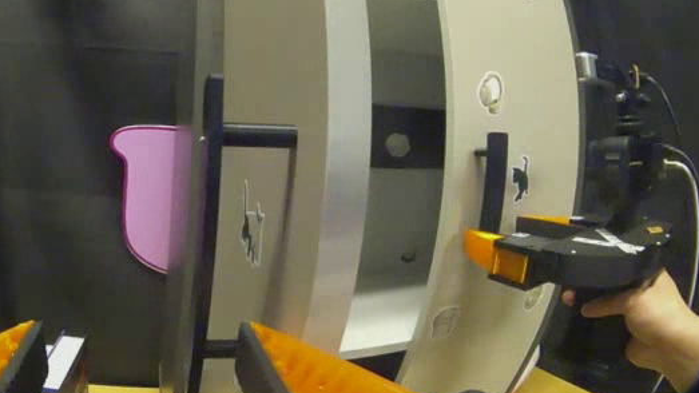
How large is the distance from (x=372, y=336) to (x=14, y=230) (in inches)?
22.79

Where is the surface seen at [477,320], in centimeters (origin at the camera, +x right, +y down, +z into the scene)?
(17.4, 16.8, 49.9)

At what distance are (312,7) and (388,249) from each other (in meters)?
0.66

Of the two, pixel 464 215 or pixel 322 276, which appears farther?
pixel 464 215

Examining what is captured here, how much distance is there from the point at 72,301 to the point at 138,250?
0.16 metres

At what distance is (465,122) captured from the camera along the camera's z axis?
0.44 meters

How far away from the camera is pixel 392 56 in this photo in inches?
28.35

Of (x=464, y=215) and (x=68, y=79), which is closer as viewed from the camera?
(x=464, y=215)

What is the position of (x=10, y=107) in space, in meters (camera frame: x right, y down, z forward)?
(-0.516, -0.153, 0.491)

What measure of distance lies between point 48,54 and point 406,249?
72.6 centimetres

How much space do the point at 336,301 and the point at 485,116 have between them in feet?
1.24

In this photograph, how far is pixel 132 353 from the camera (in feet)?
2.24

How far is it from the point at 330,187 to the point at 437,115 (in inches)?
27.16

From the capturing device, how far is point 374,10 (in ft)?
1.70

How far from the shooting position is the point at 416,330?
471 millimetres

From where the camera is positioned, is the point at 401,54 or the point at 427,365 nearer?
the point at 427,365

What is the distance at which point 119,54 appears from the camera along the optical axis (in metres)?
0.56

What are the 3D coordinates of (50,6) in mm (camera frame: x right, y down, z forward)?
(-451, -351, 490)

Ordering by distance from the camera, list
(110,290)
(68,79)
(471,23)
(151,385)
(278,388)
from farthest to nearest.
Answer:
(151,385)
(110,290)
(68,79)
(471,23)
(278,388)

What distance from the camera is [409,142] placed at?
75.0 centimetres

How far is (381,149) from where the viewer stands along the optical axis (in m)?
0.73

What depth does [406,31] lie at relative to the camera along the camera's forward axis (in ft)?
2.01

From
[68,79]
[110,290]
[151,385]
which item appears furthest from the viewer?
[151,385]
